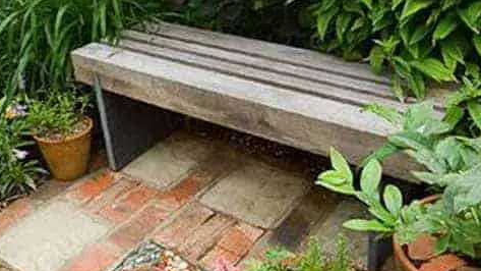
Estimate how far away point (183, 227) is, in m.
2.01
